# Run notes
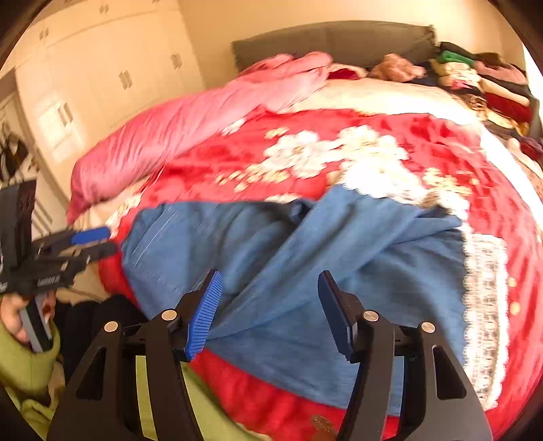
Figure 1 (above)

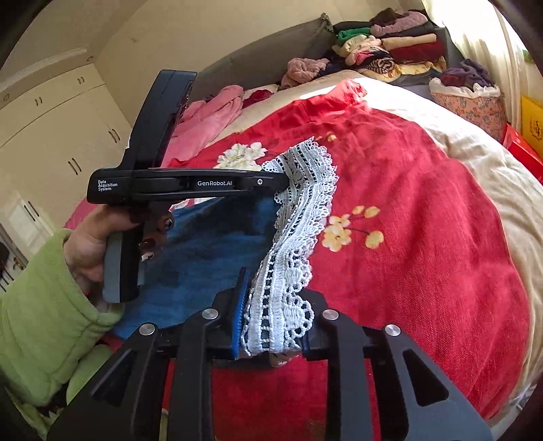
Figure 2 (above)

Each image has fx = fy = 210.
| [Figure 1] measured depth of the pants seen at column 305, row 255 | 8in. |
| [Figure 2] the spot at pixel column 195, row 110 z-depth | 52in. |
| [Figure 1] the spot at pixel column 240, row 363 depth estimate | 6in. |
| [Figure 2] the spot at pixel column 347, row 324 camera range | 3in. |
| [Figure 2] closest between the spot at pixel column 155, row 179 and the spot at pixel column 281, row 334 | The spot at pixel column 281, row 334. |
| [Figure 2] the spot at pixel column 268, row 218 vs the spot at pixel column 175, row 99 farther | The spot at pixel column 268, row 218. |
